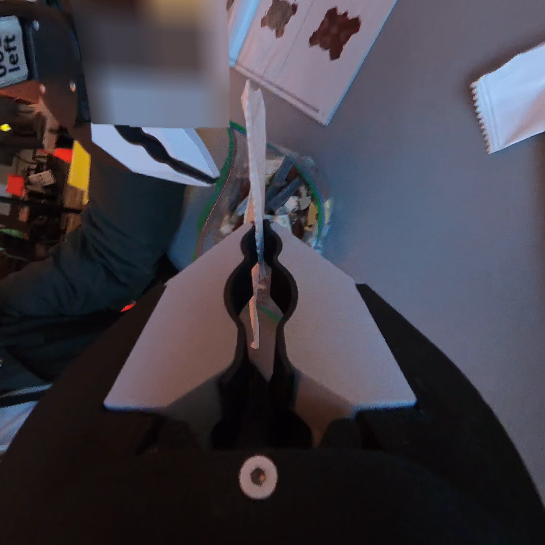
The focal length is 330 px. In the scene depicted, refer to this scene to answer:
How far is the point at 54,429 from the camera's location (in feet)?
0.203

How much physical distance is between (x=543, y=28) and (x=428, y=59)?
0.186ft

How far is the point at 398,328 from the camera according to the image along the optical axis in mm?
83

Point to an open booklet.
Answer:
[317,7]

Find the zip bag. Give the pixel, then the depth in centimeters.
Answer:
[292, 193], 24.2 centimeters

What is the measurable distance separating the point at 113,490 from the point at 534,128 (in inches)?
8.17

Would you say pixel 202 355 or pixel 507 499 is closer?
pixel 507 499

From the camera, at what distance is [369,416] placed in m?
0.065

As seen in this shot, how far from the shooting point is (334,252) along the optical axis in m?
0.250

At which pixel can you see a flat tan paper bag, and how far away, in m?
(256, 163), 0.111 m

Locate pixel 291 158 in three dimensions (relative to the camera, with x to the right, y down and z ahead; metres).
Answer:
(0.015, -0.087, 0.243)

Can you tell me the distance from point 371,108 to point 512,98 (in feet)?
0.289

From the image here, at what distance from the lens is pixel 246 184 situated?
0.254 m

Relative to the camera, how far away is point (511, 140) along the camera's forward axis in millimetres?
162

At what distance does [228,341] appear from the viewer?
0.258 feet

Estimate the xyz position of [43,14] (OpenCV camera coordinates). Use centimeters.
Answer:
(-14.0, -15.8, 18.5)

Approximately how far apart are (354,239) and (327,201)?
0.034 meters

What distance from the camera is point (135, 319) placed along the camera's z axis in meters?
0.084
